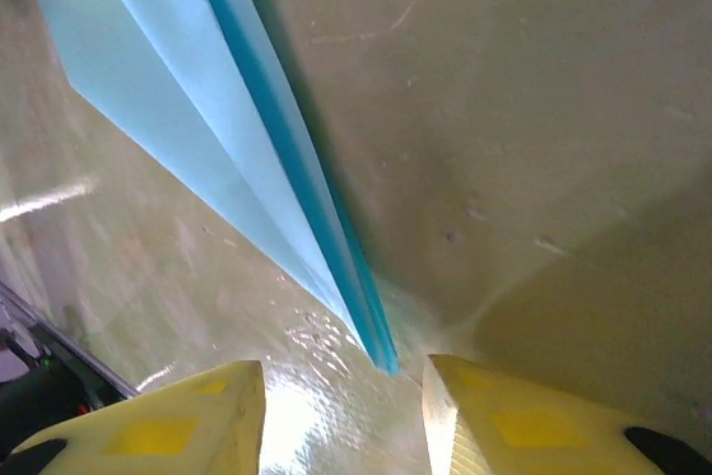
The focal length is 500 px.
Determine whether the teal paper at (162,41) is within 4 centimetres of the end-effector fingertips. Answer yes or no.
no
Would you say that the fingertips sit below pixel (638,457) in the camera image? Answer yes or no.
no
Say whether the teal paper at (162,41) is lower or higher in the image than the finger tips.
higher
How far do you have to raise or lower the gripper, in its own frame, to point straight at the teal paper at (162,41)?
5.5 centimetres up
